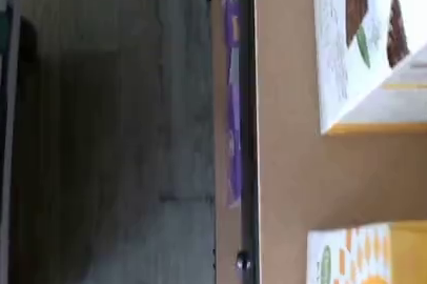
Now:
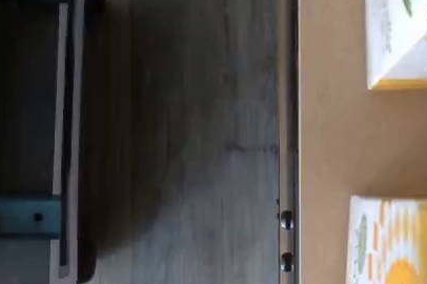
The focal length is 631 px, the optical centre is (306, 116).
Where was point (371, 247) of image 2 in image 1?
[338, 273]
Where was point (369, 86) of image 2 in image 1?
[323, 131]
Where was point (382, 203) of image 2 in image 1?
[348, 231]
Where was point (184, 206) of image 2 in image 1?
[116, 261]
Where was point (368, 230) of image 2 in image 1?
[333, 259]
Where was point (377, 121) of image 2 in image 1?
[330, 163]
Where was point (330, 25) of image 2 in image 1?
[286, 76]
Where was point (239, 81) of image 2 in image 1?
[173, 132]
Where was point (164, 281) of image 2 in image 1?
out of view
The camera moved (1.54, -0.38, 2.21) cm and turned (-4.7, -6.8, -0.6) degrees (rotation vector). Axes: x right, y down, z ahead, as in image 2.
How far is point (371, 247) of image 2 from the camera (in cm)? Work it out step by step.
Same point in image 1: (338, 273)
Lens distortion: small
With the camera's turn undone = (338, 273) rotated by (4.7, 6.8, 0.6) degrees = (411, 221)
Shift in x = 411 - 371 = 40 px
Pixels from centre = 411 - 306 = 105 px
Depth = (focal length × move right - pixels from centre × move ahead) / shift = (631 × 1.54 - 105 × 2.21) / 40 = (971.74 - 232.05) / 40 = 739.69 / 40 = 18.5 cm
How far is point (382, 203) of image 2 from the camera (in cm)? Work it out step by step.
Same point in image 1: (348, 231)
Lens distortion: small
With the camera's turn undone = (348, 231) rotated by (4.7, 6.8, 0.6) degrees = (422, 180)
Shift in x = 422 - 382 = 40 px
Pixels from centre = 422 - 306 = 116 px
Depth = (focal length × move right - pixels from centre × move ahead) / shift = (631 × 1.54 - 116 × 2.21) / 40 = (971.74 - 256.36) / 40 = 715.38 / 40 = 17.9 cm
